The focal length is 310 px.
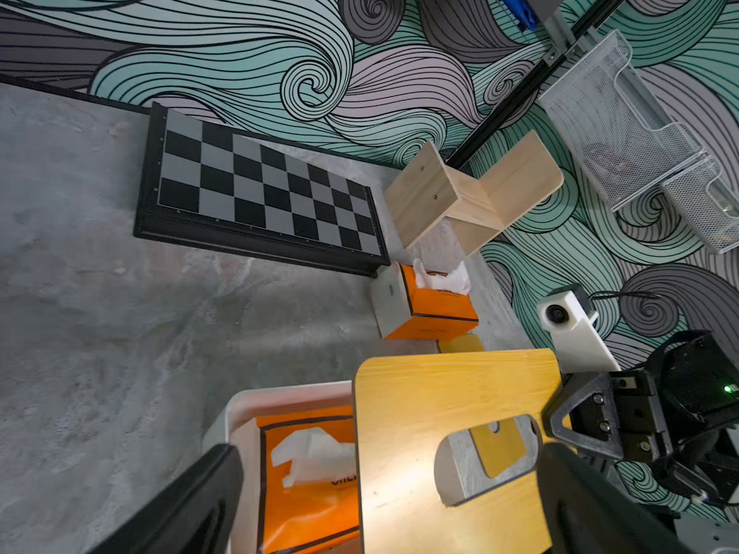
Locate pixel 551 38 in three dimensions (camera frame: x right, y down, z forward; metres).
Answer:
(0.379, -0.464, 0.628)

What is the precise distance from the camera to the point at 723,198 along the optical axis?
47.2 cm

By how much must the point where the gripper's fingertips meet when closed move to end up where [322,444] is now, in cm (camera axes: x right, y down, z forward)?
(-4.2, 7.1, 15.1)

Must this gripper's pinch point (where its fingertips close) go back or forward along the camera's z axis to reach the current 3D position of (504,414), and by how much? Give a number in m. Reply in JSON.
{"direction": "forward", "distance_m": 0.122}

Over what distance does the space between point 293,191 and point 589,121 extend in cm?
58.2

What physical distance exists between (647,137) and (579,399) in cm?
54.1

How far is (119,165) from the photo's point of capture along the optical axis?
1.189 ft

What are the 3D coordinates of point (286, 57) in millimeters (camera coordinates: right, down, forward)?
(-120, -301, 469)

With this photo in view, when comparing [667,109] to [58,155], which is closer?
[58,155]

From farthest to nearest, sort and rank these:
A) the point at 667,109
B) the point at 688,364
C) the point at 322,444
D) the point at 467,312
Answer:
the point at 667,109 → the point at 467,312 → the point at 688,364 → the point at 322,444

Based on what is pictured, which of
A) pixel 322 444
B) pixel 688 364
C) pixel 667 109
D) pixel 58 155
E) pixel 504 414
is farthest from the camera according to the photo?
pixel 667 109

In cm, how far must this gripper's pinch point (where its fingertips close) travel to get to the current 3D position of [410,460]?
8.8

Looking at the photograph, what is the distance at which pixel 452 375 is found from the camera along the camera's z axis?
203 mm

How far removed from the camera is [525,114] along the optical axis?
738 mm

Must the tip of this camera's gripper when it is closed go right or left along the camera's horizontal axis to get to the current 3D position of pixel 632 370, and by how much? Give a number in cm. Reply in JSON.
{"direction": "right", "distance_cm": 22.8}

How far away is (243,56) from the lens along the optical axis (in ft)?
1.453

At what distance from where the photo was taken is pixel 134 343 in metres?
0.289

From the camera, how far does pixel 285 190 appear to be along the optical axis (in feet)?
1.422

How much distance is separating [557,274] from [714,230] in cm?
28.2

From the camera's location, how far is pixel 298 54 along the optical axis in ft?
1.550

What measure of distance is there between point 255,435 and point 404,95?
2.000 feet

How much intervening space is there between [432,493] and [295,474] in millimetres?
114

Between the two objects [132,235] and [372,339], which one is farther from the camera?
[372,339]

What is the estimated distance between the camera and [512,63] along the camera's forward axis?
65.9cm

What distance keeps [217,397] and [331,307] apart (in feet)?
0.568

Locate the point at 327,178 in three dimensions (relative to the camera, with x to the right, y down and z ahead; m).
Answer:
(-0.066, -0.145, 0.502)

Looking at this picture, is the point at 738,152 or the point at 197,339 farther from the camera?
the point at 738,152
